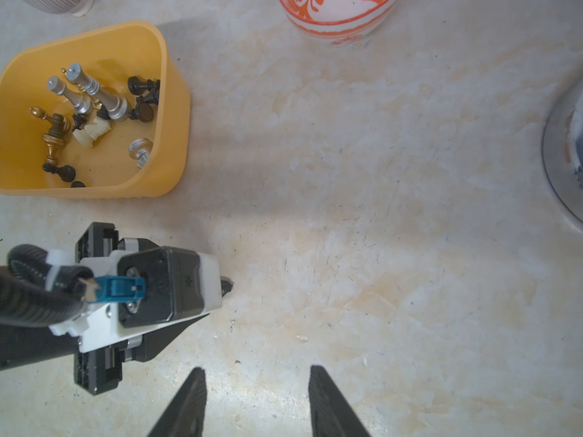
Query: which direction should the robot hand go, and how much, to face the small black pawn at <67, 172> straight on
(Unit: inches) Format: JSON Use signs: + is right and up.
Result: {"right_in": -10.1, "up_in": 0.2}
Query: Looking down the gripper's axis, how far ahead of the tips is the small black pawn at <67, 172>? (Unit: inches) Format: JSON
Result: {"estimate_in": 10.1}
